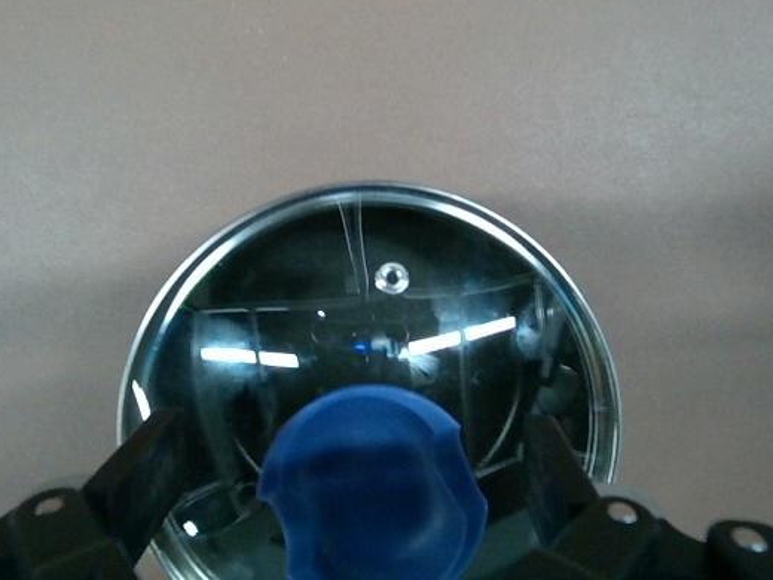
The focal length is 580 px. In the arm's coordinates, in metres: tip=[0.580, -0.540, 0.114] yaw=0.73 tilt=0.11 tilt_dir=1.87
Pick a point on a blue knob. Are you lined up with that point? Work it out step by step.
Blue knob: pixel (367, 482)
Spot straight below the gripper: (355, 447)
Offset right in the image ~ 0.004 m
Offset up in the image ~ -0.003 m
Image right, in the arm's axes = (cos(yaw), sin(yaw)) = (cos(0.73), sin(0.73)) = (0.745, 0.667)
Image up, in the arm's axes = (-sin(yaw), cos(yaw)) = (-0.667, 0.745)
Move = offset right * image right + offset up * image up = 0.004 * (0.745, 0.667) + (-0.003) * (-0.667, 0.745) = (0.005, 0.000) m
Goal = tip + move = (0.580, -0.540) + (0.005, 0.000) = (0.585, -0.540) m
Distance to move = sqrt(0.005**2 + 0.000**2) = 0.005 m
Lined up (within 0.02 m)? 0.005 < 0.02, so yes
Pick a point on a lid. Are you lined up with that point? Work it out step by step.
Lid: pixel (402, 286)
Spot straight below the gripper: (355, 447)
Offset right in the image ~ 0.017 m
Offset up in the image ~ 0.043 m
Image right, in the arm's axes = (cos(yaw), sin(yaw)) = (cos(0.73), sin(0.73)) = (0.745, 0.667)
Image up, in the arm's axes = (-sin(yaw), cos(yaw)) = (-0.667, 0.745)
Move = offset right * image right + offset up * image up = 0.017 * (0.745, 0.667) + 0.043 * (-0.667, 0.745) = (-0.016, 0.043) m
Goal = tip + move = (0.580, -0.540) + (-0.016, 0.043) = (0.564, -0.497) m
Distance to move = sqrt((-0.016)**2 + 0.043**2) = 0.046 m
Lined up (within 0.02 m)? 0.046 >= 0.02, so no
